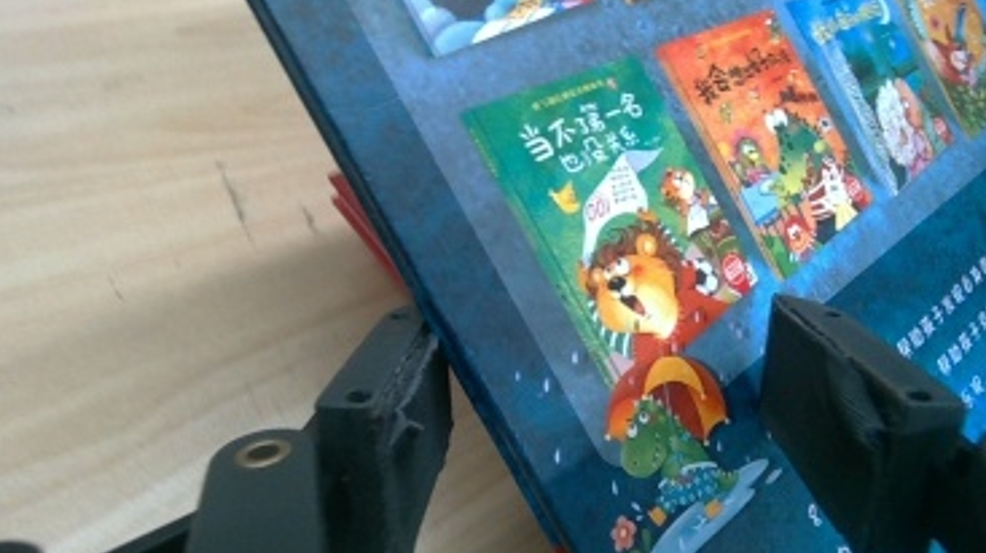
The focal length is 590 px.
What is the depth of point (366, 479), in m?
0.069
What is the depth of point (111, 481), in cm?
15.7
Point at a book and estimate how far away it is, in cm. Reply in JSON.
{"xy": [785, 159], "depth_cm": 11.8}
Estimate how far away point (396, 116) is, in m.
0.084
